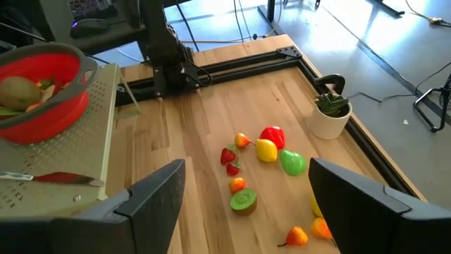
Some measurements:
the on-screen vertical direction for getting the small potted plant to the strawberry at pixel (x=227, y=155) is down
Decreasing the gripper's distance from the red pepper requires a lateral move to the right.
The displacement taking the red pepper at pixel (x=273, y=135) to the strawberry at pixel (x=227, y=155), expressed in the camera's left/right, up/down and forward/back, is 9.9 cm to the left, 4.0 cm down and 2.4 cm back.
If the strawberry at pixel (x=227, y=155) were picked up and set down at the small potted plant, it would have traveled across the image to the right.
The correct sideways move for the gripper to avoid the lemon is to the left.
